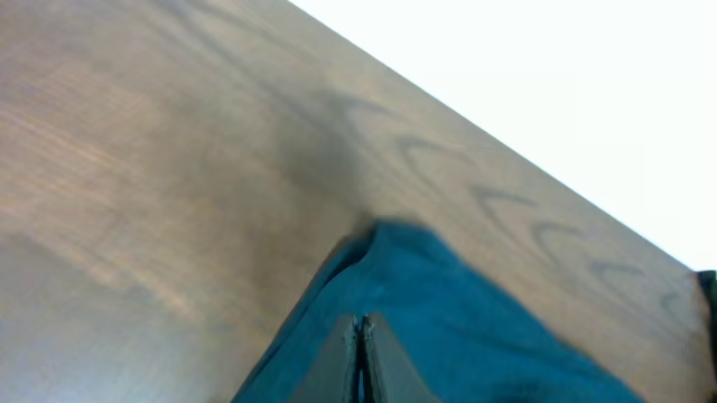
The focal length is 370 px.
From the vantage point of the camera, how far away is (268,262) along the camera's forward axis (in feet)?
1.003

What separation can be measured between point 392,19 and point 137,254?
0.343 meters

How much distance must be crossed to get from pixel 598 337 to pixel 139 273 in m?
0.490

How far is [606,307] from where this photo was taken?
458 mm

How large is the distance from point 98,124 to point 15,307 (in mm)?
143

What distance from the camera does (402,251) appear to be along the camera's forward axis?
357mm

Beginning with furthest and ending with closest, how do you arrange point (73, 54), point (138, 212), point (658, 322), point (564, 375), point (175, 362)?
point (658, 322), point (564, 375), point (73, 54), point (138, 212), point (175, 362)

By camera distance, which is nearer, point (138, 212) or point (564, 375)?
point (138, 212)

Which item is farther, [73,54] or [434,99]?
[434,99]

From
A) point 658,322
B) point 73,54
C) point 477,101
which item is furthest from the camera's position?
point 658,322

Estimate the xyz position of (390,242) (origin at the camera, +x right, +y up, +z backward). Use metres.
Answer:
(0.029, -0.039, -0.357)

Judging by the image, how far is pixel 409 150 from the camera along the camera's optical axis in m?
0.416

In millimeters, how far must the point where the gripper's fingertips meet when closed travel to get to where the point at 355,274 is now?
237

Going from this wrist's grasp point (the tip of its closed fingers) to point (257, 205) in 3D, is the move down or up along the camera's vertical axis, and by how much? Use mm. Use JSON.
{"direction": "up", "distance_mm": 31}

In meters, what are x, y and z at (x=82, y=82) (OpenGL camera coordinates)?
(-0.229, 0.099, -0.296)

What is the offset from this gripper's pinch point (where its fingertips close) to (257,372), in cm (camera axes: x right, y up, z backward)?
(-7.7, -9.4, -17.8)

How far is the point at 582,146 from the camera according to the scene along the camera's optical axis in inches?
17.74

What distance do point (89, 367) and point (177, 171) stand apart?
0.151 meters

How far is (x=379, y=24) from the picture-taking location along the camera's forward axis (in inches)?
16.23

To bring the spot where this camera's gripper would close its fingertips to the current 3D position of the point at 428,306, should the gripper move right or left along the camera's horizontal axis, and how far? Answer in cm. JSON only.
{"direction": "right", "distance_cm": 6.6}

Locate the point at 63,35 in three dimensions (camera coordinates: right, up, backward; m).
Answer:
(-0.251, 0.141, -0.304)

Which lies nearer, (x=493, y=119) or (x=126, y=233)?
(x=126, y=233)

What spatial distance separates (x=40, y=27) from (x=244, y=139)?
0.602 ft

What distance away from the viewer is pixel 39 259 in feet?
0.799

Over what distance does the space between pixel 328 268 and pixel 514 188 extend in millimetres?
277

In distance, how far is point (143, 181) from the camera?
0.288m

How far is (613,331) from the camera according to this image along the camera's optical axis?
447 millimetres
